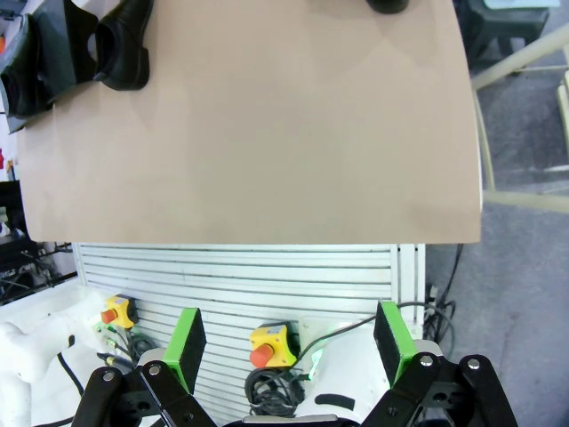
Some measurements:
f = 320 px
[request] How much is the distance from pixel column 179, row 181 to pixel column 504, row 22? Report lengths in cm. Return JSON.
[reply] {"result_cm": 92.0}
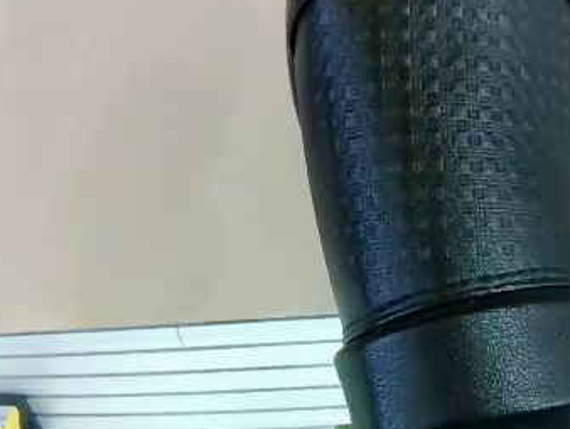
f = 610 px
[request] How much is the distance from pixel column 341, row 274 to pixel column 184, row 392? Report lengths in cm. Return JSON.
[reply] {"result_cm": 53.7}
